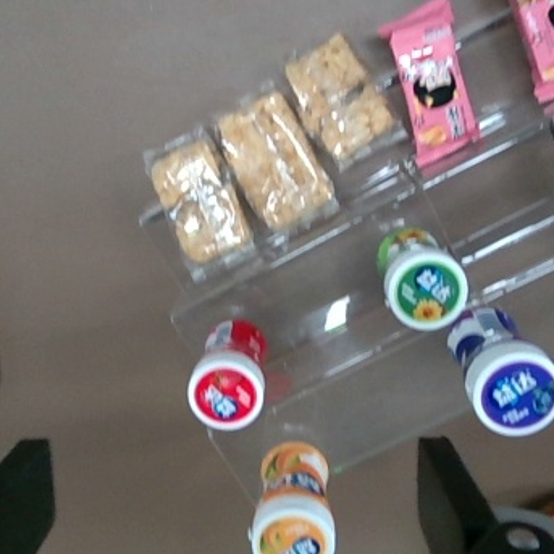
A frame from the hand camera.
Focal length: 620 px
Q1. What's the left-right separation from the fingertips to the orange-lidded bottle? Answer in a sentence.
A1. I'd say 19 mm to the right.

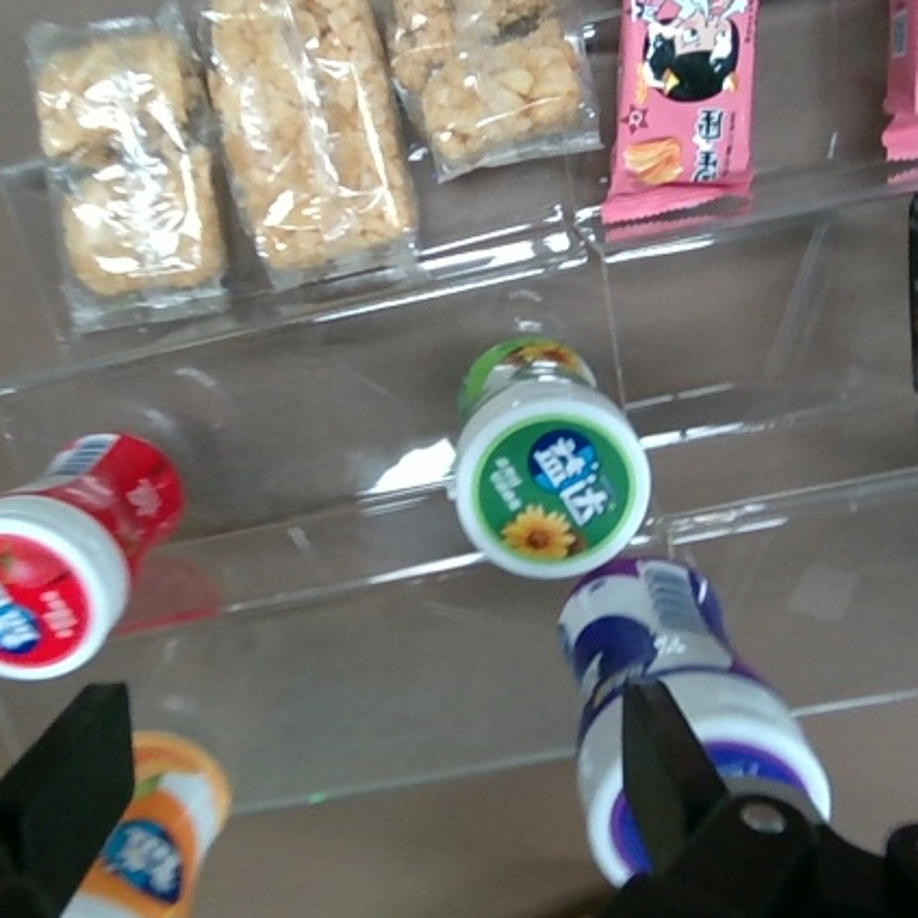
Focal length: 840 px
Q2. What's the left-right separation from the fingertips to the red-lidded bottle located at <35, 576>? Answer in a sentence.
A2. I'd say 108 mm to the left.

